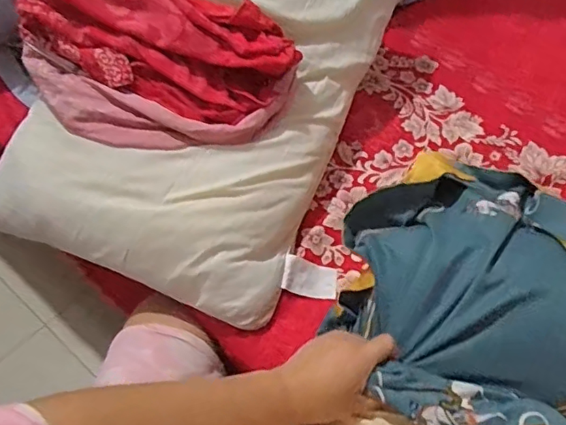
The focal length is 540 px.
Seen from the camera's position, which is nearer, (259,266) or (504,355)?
(504,355)

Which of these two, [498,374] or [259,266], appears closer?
[498,374]

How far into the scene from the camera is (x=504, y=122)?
896 millimetres

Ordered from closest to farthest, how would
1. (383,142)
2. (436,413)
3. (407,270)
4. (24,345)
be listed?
1. (436,413)
2. (407,270)
3. (383,142)
4. (24,345)

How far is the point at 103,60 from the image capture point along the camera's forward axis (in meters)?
0.700

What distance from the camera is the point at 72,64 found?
728 mm

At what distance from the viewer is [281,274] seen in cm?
71.1

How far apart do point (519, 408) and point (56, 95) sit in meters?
0.643

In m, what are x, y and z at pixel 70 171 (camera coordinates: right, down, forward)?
(-0.275, -0.052, 0.717)

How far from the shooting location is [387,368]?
0.505m

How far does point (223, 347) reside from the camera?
0.693 m

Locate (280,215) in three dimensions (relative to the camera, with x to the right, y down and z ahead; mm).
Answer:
(-1, 5, 711)

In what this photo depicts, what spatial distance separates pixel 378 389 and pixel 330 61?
48.4 cm

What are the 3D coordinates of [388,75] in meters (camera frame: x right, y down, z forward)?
(0.189, -0.242, 0.947)

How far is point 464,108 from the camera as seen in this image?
0.915m

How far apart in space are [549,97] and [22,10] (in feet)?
2.687

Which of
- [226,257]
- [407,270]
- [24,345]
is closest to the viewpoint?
[407,270]

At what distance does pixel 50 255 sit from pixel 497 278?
115.8 cm

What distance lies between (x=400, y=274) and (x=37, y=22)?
538 mm

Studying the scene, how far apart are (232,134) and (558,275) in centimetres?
42.9

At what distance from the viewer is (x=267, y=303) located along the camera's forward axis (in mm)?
696

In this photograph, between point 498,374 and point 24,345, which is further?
point 24,345

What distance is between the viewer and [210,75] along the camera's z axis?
73.4 cm
